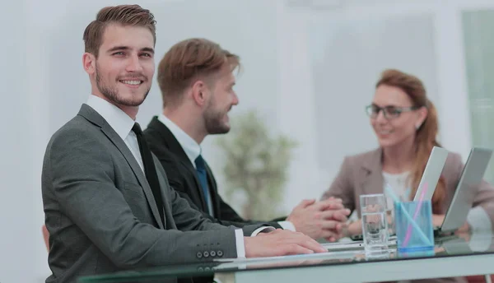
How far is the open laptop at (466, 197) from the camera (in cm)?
351.9
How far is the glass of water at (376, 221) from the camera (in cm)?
299.4
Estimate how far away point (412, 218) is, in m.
2.920
